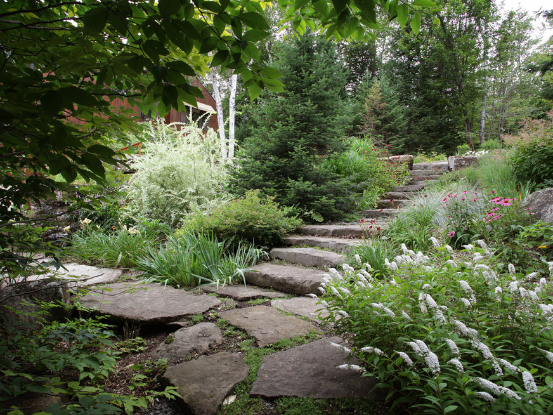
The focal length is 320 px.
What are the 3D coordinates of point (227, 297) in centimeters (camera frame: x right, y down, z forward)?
(-48, 90, 313)

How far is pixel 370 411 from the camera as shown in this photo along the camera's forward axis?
4.65ft

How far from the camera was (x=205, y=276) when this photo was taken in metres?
3.69

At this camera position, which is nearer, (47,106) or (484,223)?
(47,106)

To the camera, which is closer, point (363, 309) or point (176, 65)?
point (176, 65)

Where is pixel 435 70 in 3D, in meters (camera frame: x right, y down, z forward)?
(9.45, -8.14, 18.92)

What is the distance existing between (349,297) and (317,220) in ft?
12.4

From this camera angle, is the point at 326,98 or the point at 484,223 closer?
the point at 484,223

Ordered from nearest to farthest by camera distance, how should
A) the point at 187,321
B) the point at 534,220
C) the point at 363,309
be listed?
the point at 363,309, the point at 187,321, the point at 534,220

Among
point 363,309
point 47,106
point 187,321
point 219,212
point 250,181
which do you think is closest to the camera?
point 47,106

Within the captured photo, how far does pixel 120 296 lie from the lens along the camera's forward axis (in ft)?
9.81

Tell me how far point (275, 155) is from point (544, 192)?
393 cm

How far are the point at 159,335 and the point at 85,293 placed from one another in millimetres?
973

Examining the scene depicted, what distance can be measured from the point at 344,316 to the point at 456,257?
1840 millimetres

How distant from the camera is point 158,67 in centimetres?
86

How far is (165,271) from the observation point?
3708mm

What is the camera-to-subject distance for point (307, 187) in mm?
5336

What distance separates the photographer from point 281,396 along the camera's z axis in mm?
1577

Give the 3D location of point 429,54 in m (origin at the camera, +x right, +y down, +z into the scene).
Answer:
(9.08, -9.08, 18.91)

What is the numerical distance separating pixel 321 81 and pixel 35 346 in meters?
5.63

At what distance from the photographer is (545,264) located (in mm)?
2901

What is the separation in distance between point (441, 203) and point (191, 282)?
3.56 meters

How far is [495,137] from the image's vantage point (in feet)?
61.1
